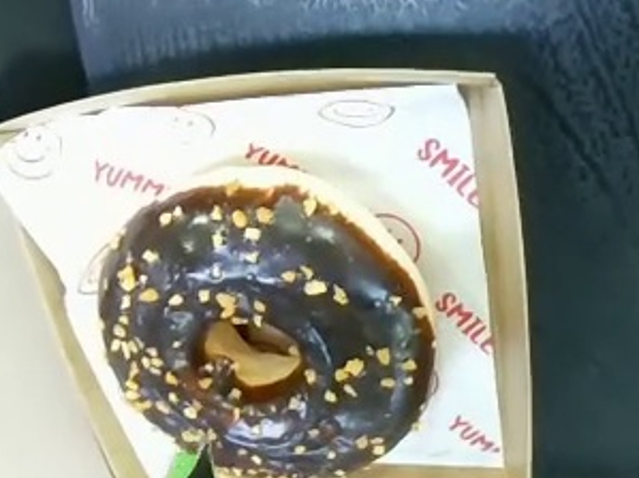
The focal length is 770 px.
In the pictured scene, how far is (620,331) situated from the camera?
20.1 centimetres

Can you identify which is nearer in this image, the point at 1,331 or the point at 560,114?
the point at 560,114

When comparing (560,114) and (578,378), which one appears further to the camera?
(578,378)

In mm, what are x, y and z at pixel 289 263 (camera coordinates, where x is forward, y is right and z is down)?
(175, -7, 6)

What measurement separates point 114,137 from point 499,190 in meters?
0.09

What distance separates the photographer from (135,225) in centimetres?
18.7

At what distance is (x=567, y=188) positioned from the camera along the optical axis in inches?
7.39

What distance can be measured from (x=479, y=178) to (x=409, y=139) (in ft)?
0.06

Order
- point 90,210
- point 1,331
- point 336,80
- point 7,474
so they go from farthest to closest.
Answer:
point 7,474 > point 1,331 > point 90,210 > point 336,80

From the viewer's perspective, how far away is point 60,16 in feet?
0.67

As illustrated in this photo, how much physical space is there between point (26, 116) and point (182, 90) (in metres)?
0.05

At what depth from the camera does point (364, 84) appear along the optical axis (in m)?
0.16

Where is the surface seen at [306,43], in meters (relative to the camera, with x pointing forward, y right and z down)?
(0.190, -0.004, -0.049)

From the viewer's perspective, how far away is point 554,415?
22.0cm

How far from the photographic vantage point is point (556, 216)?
0.629 feet

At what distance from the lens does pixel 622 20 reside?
6.51 inches

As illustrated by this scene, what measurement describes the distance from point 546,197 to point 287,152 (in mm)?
67

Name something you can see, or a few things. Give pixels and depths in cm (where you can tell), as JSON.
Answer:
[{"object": "donut", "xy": [268, 333]}, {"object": "tray", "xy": [588, 5], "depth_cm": 16.6}]
